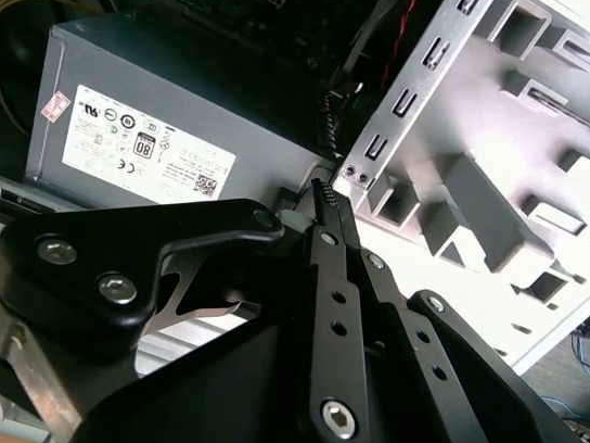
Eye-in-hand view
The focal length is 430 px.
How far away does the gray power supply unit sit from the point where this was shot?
Around 19.8 centimeters
